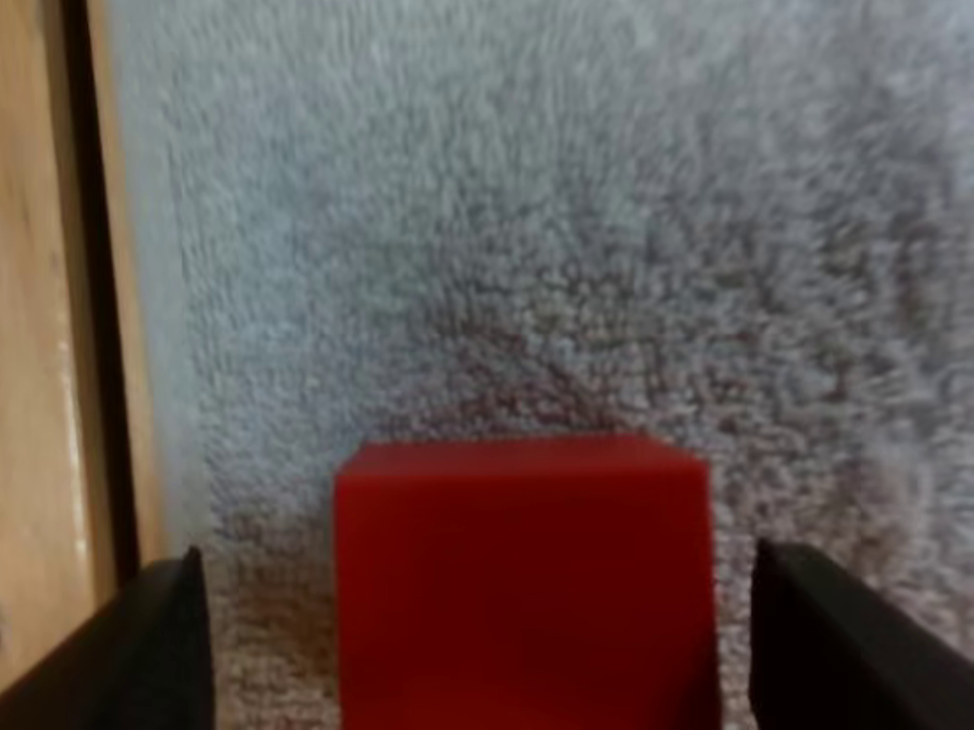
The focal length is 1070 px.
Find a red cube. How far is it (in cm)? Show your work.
Position in the image: (524, 562)
Edge pixels: (334, 581), (713, 581)
Span in pixels = 713 - 334 = 379 px
True span ~ 3.8 cm
Depth = focal length * true span / span in pixels = 1070 * 3.8 / 379 = 10.7 cm
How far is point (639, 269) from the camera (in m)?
0.149
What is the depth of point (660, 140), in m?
0.150
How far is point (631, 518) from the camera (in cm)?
10.9
